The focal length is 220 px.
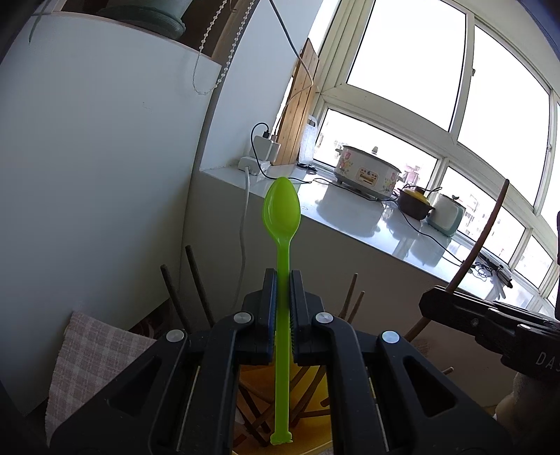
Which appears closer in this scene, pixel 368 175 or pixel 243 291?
pixel 243 291

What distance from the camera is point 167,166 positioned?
0.994ft

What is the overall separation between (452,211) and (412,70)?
722 millimetres

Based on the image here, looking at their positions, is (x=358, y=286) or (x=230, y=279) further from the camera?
(x=230, y=279)

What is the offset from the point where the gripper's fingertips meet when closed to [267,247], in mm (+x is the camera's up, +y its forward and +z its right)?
(-9, 233, -21)

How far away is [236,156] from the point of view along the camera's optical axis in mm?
477

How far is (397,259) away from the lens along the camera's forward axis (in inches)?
12.01

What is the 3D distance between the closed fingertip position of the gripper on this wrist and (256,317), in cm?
5.1

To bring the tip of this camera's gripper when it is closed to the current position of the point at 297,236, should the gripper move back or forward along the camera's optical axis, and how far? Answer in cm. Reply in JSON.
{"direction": "forward", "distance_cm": 21.4}

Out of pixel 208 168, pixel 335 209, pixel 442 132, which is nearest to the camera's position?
pixel 208 168

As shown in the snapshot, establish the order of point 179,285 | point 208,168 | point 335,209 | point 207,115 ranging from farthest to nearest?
1. point 179,285
2. point 335,209
3. point 208,168
4. point 207,115

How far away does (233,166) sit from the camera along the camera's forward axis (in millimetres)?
479

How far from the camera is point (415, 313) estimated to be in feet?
1.03

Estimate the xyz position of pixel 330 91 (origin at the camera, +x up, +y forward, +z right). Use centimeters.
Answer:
(61.9, 88.2, 24.0)

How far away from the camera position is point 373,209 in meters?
0.59

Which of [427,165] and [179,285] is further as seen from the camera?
[427,165]

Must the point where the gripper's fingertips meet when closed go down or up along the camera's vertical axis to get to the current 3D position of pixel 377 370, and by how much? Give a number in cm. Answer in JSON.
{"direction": "down", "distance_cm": 1.9}

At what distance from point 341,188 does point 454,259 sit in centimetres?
43.9

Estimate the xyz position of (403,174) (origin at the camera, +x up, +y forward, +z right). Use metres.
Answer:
(0.232, 0.942, 0.615)

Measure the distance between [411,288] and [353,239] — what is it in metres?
0.14

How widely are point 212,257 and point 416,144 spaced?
1.01 meters

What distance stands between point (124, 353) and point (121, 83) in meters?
0.33

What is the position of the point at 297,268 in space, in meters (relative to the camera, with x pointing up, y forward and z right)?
(-0.080, 0.359, 0.029)

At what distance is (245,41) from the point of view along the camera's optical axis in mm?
288

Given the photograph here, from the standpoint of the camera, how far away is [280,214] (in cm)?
13.3

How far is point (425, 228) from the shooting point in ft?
2.16
